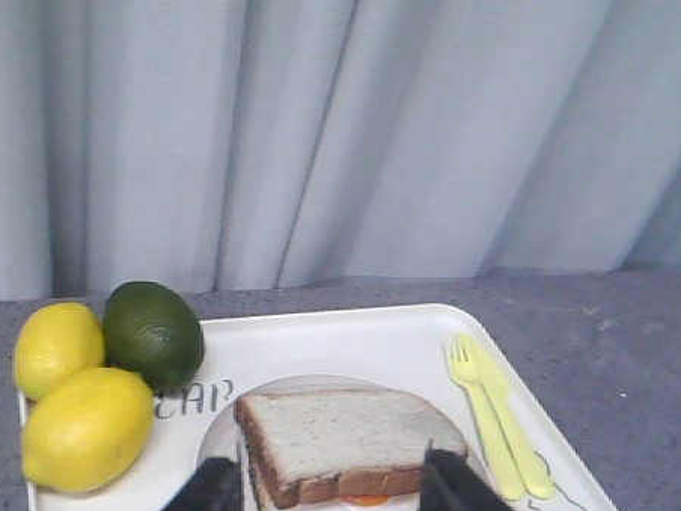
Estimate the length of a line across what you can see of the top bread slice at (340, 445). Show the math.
Actual span ≈ 14.3 cm
Endpoints: (249, 451), (463, 439)
Span in pixels = √((463 − 249)² + (451 − 439)²) = 214 px
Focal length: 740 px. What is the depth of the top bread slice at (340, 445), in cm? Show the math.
Depth = focal length × actual span ÷ span in pixels = 740 × 14.3 ÷ 214 = 49.4 cm
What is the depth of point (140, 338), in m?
0.489
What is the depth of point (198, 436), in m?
0.505
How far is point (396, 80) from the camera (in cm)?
57.9
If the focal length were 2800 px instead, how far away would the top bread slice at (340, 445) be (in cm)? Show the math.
Depth = focal length × actual span ÷ span in pixels = 2800 × 14.3 ÷ 214 = 187.1 cm
